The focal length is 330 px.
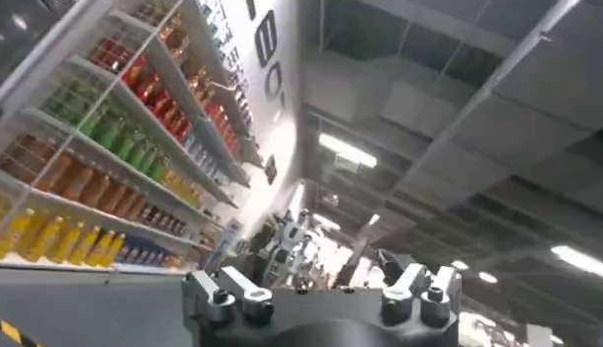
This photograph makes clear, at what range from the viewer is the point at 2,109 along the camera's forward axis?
1.561 m

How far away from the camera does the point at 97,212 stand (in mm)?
1973

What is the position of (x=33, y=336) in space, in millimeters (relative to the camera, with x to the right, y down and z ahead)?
(-1060, 643, 1268)

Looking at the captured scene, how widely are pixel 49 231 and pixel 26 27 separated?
4.344ft

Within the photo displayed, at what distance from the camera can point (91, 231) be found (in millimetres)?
2027

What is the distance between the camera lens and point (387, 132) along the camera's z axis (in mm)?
4607

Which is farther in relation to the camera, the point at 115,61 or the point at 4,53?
the point at 115,61

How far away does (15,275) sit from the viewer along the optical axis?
5.211ft

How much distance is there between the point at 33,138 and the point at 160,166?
2.987 ft

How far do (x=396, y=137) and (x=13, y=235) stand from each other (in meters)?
4.130

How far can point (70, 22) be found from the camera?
1.680 meters

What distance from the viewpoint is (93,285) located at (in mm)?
2173

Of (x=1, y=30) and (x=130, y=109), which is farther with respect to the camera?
(x=130, y=109)

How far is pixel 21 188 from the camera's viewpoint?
5.004 feet

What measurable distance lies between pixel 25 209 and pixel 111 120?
596mm

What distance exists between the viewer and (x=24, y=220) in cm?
153.9

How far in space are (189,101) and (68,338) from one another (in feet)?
5.146

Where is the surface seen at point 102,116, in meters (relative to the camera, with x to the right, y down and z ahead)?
(-1.078, -0.309, 1.772)

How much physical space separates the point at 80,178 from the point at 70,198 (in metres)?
0.116

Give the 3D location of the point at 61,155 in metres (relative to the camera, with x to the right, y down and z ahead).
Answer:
(-1.206, -0.089, 1.639)

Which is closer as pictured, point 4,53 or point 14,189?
point 4,53
